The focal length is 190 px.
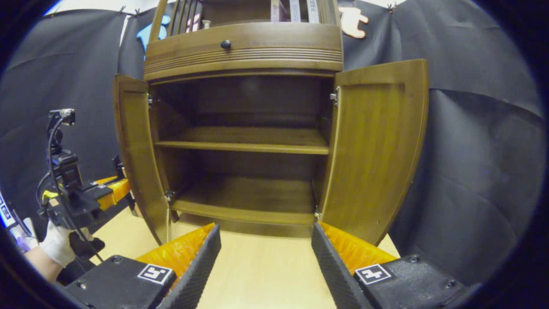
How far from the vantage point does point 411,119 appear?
0.179 metres

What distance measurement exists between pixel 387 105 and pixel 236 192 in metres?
0.692

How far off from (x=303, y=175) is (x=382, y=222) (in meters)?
0.687

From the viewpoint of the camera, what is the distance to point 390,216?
0.221 m

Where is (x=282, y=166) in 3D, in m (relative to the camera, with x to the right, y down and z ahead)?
(0.041, 0.069, 0.918)

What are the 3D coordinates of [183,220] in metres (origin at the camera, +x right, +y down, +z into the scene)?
(-0.381, 0.318, 0.673)

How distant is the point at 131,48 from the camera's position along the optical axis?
27.31 inches

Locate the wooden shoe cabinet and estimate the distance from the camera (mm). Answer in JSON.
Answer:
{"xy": [246, 52], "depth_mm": 394}

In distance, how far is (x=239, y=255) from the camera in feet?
1.735

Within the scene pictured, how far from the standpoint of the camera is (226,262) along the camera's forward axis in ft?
1.610

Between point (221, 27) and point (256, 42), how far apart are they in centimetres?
11.5

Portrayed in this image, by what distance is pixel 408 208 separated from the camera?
33.45 inches

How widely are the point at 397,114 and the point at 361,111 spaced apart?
10.7cm

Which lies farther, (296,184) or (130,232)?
(296,184)

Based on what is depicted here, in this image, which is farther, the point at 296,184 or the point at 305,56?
the point at 296,184

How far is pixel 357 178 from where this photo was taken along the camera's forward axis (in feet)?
1.114

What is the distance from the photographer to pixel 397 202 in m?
0.210

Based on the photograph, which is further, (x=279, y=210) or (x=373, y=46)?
(x=373, y=46)
